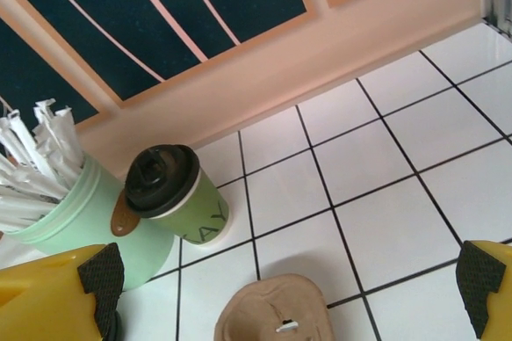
If you had to point to where the mint green holder at (79, 222) is, would you point right or left of centre?
Left
If I rotate the picture 270 degrees clockwise, is the gripper above or below the black lid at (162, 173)?
Above
Would a block dropped immediately to the image-left of the brown pulp cup carrier crowd the space between the brown pulp cup carrier and the black lid?
Yes
Would you need to subtract from the mint green holder at (79, 222)'s x-coordinate to reach the centre's x?
No
